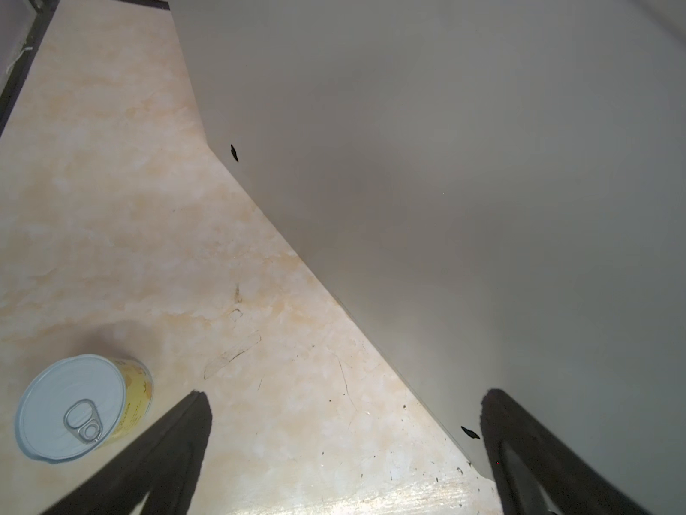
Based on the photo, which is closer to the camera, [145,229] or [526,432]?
[526,432]

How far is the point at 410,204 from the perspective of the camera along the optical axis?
0.16m

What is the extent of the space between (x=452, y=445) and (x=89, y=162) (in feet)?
1.81

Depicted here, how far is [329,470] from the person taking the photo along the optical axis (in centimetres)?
31.6

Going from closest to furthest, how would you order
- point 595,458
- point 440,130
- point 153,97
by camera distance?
point 440,130 → point 595,458 → point 153,97

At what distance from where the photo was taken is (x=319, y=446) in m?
0.32

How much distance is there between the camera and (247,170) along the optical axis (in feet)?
1.09

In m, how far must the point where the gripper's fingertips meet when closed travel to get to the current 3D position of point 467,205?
0.10

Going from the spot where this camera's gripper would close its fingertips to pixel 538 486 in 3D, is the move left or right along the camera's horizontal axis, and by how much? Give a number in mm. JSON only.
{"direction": "right", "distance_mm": 53}

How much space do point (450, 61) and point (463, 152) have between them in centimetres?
3.3

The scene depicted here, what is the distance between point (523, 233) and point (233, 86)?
0.24 meters

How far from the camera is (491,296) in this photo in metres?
0.15

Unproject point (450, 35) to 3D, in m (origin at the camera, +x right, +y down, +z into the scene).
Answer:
(0.037, -0.072, 0.096)

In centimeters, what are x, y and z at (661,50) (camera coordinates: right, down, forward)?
(7.5, -4.5, 6.5)

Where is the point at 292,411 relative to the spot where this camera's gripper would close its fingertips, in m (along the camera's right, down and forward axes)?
(-0.055, 0.112, 0.229)

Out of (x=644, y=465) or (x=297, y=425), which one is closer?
(x=644, y=465)

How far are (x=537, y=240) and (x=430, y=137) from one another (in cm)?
5.9

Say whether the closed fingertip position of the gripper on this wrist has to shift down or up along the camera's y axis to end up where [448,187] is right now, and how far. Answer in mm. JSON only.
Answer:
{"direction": "up", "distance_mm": 78}

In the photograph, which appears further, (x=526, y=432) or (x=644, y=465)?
(x=644, y=465)

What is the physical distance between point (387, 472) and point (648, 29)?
0.38 meters

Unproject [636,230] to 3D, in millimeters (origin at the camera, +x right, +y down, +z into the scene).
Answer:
(93, -8, 91)

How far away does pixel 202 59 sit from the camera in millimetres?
252

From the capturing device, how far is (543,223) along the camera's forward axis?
0.363ft

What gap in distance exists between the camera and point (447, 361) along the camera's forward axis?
0.777 feet

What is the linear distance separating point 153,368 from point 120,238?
148mm

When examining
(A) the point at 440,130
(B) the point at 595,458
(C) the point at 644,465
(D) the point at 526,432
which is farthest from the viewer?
(B) the point at 595,458

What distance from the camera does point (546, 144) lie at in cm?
9.4
